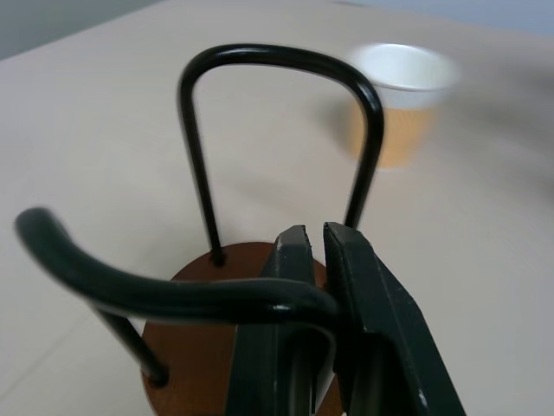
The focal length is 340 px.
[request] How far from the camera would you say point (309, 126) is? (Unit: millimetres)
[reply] 346 millimetres
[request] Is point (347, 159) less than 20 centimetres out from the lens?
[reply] no
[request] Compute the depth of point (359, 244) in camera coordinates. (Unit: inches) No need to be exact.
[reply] 3 inches
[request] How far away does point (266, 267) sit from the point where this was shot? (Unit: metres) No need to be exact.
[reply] 0.07 metres
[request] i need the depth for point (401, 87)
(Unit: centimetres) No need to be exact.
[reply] 25 centimetres
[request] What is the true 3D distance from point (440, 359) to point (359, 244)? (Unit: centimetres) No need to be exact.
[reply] 3 centimetres
